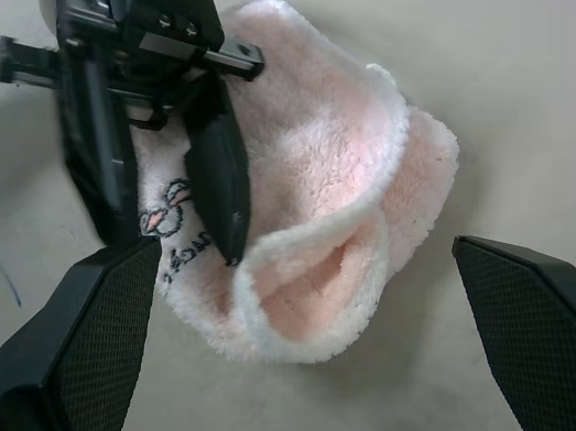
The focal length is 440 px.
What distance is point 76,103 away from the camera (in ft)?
0.42

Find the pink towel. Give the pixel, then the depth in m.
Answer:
[333,161], 0.174 m

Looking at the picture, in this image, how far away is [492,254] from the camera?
0.09 m

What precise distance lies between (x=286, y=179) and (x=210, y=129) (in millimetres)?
36

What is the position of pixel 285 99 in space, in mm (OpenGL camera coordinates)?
(-1, 50, -189)

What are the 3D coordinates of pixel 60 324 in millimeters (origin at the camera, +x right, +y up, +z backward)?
(-33, -16, -62)

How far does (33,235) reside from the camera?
0.704 feet

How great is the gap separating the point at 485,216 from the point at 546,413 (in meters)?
0.13

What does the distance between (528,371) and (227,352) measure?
0.10m

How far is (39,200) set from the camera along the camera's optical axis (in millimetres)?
224

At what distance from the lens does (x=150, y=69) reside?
0.15 m

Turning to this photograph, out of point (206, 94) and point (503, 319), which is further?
point (206, 94)

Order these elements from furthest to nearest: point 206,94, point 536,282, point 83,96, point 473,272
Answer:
point 206,94, point 83,96, point 473,272, point 536,282

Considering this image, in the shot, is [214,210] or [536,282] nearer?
[536,282]

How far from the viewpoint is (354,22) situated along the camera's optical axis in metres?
0.26

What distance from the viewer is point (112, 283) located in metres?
0.07

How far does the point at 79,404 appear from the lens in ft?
0.20

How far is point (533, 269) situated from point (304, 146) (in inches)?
4.44
